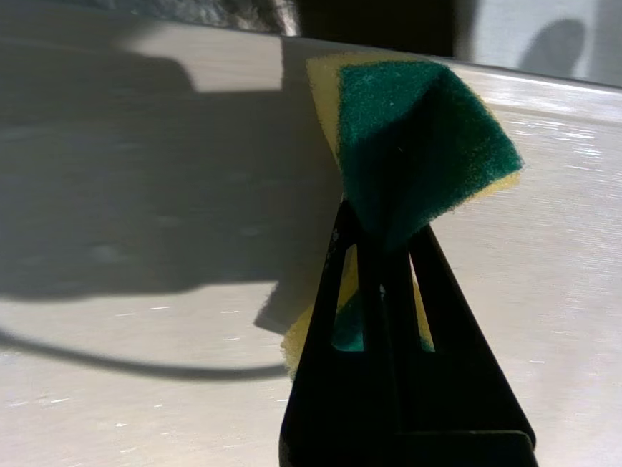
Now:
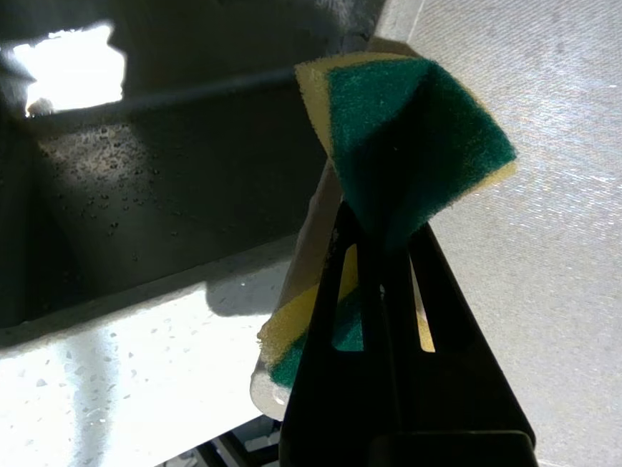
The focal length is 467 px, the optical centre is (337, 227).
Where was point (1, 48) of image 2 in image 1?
out of view
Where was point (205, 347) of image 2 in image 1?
out of view
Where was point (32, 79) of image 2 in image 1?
out of view
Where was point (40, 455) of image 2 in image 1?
out of view
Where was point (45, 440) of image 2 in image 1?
out of view
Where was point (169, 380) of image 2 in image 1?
out of view
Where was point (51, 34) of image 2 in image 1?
out of view
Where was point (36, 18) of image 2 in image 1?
out of view
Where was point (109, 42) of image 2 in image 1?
out of view
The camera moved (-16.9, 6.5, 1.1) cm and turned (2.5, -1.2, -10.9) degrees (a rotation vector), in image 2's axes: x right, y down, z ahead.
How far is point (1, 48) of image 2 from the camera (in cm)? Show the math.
Match in image 1: out of view, so can't triangulate
Depth by eye ≈ 31.6 cm
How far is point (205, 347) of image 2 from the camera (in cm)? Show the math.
Match in image 1: out of view, so can't triangulate
Depth by eye ≈ 21.6 cm
